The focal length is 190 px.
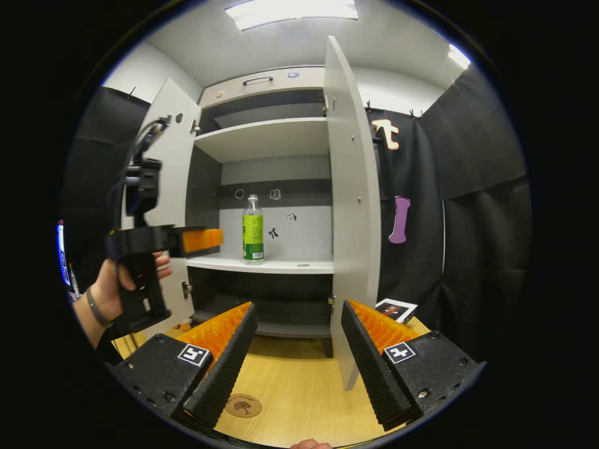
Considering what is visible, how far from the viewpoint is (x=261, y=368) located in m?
0.325

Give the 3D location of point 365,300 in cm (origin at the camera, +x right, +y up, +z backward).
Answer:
(7.7, -9.7, -18.9)

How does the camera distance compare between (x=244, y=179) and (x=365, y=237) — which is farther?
(x=244, y=179)

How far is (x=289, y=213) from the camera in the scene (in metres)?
0.760

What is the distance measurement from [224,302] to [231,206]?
0.474 m

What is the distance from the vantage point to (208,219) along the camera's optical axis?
0.719 meters

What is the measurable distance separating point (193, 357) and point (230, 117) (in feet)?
2.869

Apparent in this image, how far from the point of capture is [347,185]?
309 mm

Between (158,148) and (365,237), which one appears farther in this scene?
(158,148)

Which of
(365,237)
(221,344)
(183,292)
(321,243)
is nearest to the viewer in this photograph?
(221,344)

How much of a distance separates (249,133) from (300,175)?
0.297 m

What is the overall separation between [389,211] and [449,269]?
0.566 m

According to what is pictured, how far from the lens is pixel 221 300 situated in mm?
684

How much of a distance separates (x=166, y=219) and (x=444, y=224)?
1.325m

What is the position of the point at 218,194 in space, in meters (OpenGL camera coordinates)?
(-0.365, 0.162, -0.789)

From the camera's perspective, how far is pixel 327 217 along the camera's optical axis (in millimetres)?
739

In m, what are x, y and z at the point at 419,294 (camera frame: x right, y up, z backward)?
(0.717, -0.447, -0.857)

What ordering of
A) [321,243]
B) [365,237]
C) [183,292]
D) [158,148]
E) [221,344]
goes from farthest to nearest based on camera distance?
[321,243] → [183,292] → [158,148] → [365,237] → [221,344]

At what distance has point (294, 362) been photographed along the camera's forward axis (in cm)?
35.4

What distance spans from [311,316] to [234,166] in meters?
0.781

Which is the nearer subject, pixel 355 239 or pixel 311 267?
pixel 355 239

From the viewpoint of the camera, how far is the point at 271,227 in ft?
2.525

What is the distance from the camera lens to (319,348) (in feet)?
1.374
